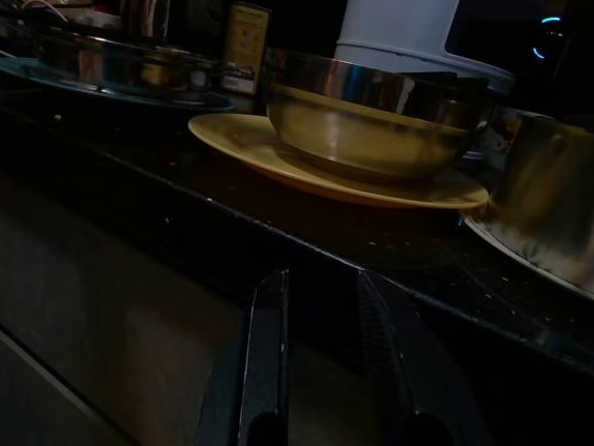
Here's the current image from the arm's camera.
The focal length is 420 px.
what is distance of the point at (x=474, y=220) to the camera
Use cm.
24.2 cm

Give the depth of the point at (x=302, y=130) relative to the camera. Use cm.
27.6 cm

What's the camera's distance to the point at (x=377, y=377)? Use cm.
8.1 cm

Tell me how far it is between the point at (x=302, y=130) and the point at (x=102, y=298). Use cm.
19.9 cm

What is the depth value of the point at (x=284, y=355)? Use cm.
7.5 cm

